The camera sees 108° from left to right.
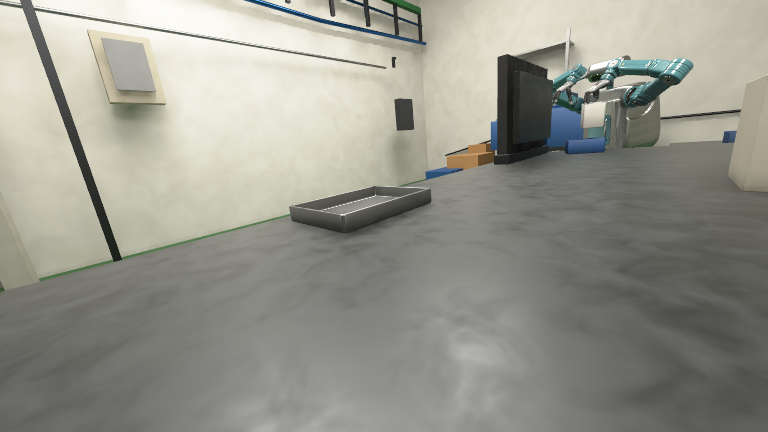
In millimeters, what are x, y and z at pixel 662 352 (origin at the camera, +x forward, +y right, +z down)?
(200, 199, 97)

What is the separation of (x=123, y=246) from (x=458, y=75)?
6894 mm

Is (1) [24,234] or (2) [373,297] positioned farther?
(1) [24,234]

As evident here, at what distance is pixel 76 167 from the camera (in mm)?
3106

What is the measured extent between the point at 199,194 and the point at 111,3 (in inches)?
90.18

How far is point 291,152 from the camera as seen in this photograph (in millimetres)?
4880

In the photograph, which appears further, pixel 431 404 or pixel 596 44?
pixel 596 44

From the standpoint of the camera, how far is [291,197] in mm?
4967

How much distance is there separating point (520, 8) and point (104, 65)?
21.490 ft

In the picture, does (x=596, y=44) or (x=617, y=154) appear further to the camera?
(x=596, y=44)

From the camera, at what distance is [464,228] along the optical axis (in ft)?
1.684

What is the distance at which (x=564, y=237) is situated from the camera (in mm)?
425

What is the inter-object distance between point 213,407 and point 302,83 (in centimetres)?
545.5

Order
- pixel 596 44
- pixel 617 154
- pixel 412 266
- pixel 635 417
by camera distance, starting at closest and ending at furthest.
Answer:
pixel 635 417 → pixel 412 266 → pixel 617 154 → pixel 596 44

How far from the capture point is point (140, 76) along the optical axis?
10.269ft

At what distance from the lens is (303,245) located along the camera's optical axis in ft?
1.668

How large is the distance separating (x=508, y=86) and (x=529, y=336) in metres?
1.484

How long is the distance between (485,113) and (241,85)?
4.932 meters

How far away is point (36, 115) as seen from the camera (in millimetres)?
2873

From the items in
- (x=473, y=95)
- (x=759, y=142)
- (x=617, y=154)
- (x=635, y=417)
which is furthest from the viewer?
(x=473, y=95)

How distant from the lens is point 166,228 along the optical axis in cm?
373.7

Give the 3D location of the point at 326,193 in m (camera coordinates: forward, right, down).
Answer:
(5.482, -1.124, -0.440)

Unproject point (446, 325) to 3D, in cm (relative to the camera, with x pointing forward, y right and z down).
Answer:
(25.2, 5.6, 9.8)
